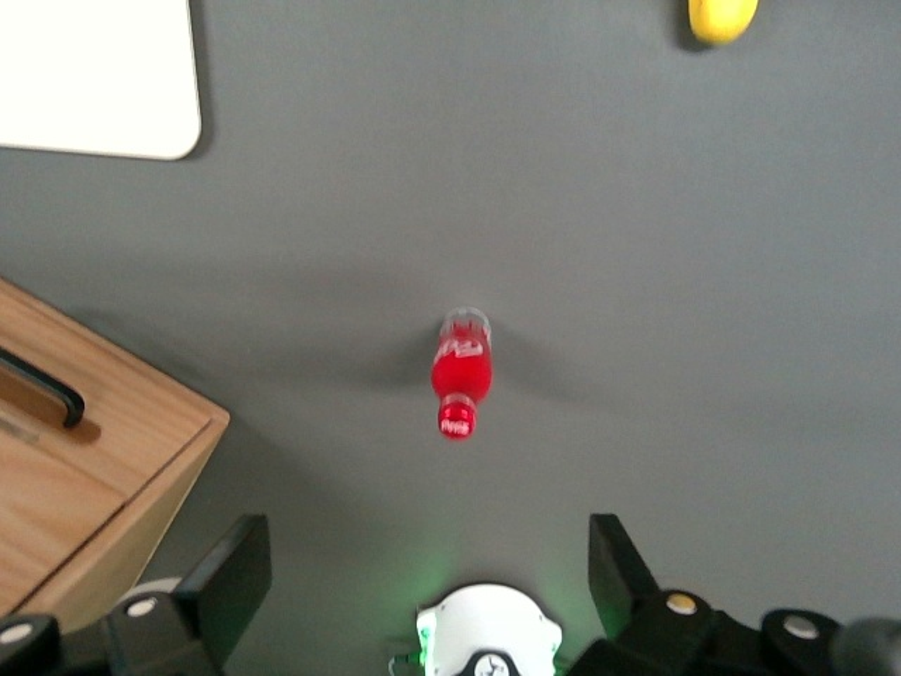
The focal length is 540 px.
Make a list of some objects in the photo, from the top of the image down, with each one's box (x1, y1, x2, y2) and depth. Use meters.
- white rectangular board: [0, 0, 201, 159], 0.485 m
- wooden drawer box: [0, 280, 228, 631], 0.423 m
- red soda bottle: [431, 307, 493, 439], 0.438 m

